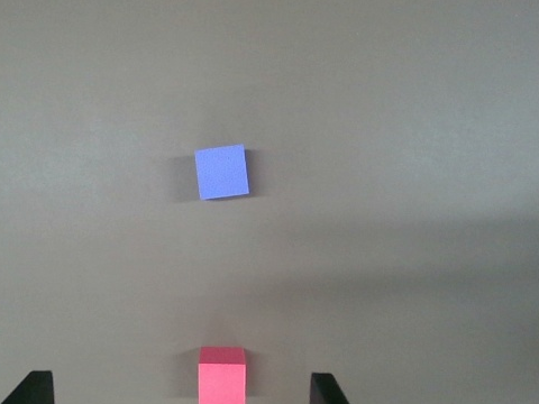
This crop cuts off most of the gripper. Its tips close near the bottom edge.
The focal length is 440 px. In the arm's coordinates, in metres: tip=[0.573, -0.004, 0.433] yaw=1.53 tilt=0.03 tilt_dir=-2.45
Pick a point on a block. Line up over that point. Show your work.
Block: at (221, 364)
Going straight down, the gripper lands at: (209, 259)
Offset right in the picture ≈ 0.014 m
Offset up in the picture ≈ -0.130 m
Picture right, in the arm's axes = (cos(yaw), sin(yaw)) = (cos(1.53), sin(1.53)) = (0.041, 0.999)
Picture up, in the arm's axes = (-sin(yaw), cos(yaw)) = (-0.999, 0.041)
Move = offset right × picture right + offset up × picture up = 0.014 × (0.041, 0.999) + (-0.130) × (-0.999, 0.041) = (0.130, 0.009) m
Goal = tip + move = (0.573, -0.004) + (0.130, 0.009) = (0.703, 0.005) m
Length of the move = √(0.130² + 0.009²) = 0.130 m
Already lined up (within 0.02 m)? 0.130 ≥ 0.02, so no
